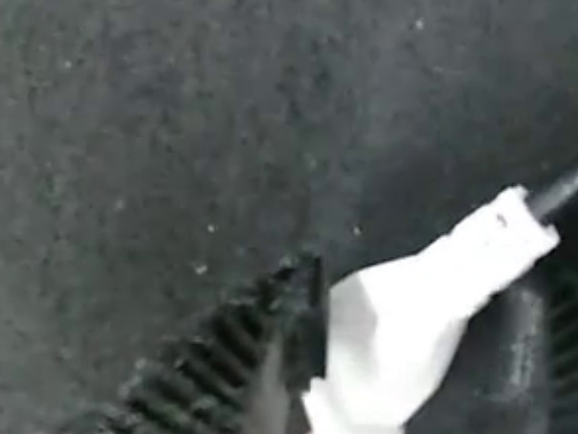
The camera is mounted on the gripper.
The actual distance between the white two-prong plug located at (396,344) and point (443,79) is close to four centimetres.
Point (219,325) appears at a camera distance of eleven centimetres.
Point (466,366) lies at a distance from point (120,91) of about six centimetres.
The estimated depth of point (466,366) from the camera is twelve centimetres.
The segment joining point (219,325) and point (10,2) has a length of six centimetres.
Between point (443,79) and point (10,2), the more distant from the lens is point (10,2).
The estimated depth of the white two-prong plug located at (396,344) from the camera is twelve centimetres.
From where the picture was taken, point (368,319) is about twelve centimetres away.
